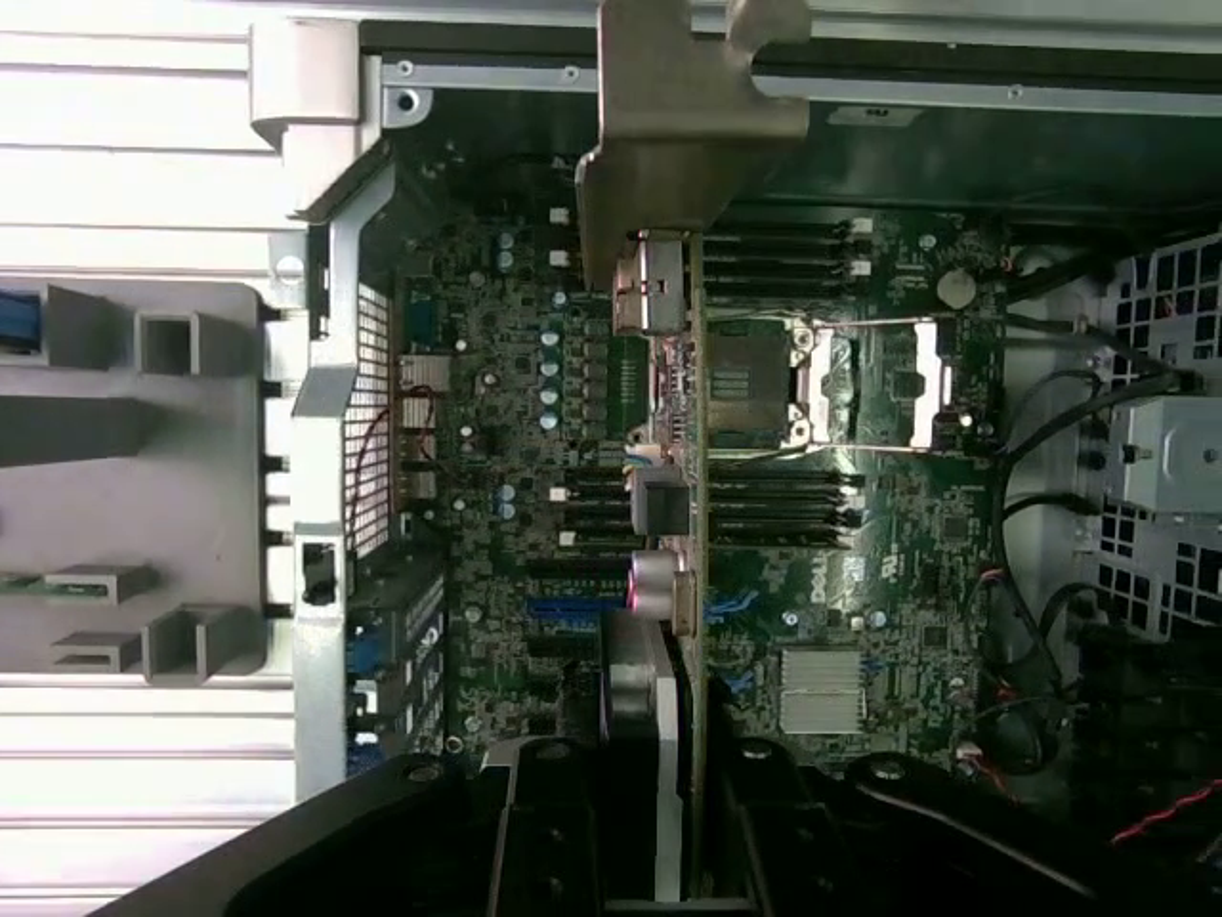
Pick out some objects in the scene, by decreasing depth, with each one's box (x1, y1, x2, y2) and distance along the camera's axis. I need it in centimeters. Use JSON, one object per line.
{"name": "silver heatsink", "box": [779, 648, 865, 736], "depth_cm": 38.9}
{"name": "green computer motherboard", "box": [397, 212, 1004, 768], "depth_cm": 38.2}

